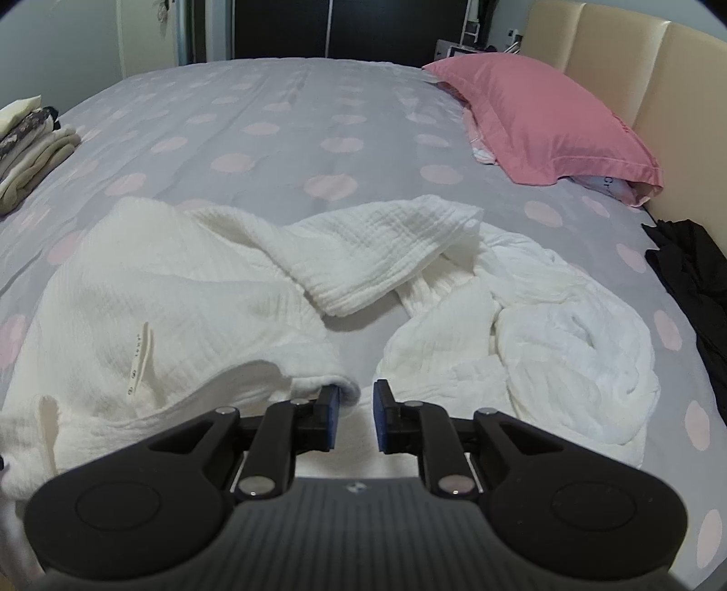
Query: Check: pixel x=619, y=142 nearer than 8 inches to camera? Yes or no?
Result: no
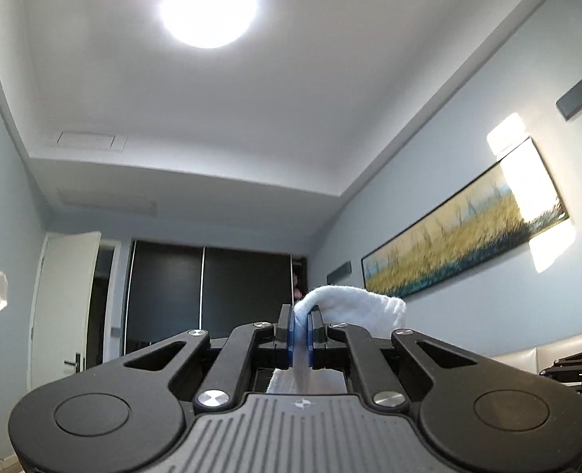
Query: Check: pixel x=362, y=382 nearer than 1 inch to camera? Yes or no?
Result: no
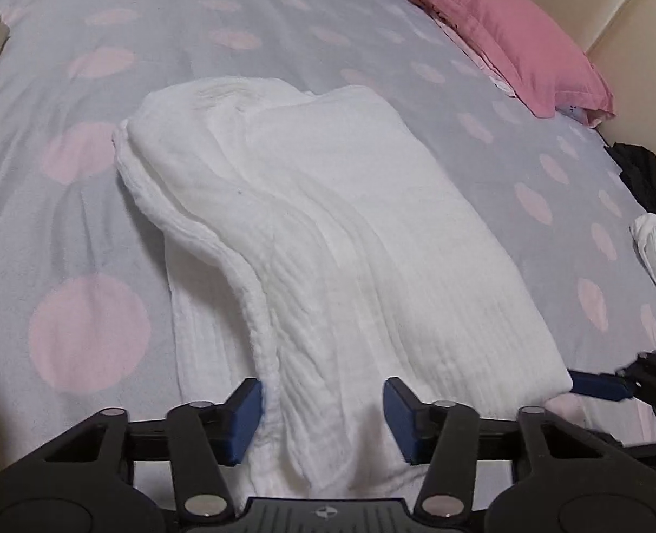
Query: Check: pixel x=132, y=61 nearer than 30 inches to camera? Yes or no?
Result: yes
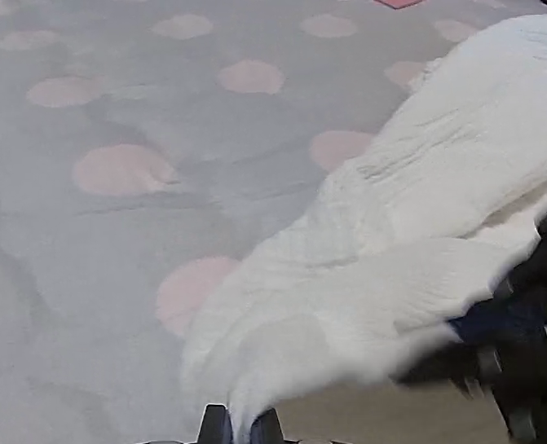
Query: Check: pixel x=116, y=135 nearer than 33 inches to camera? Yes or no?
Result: yes
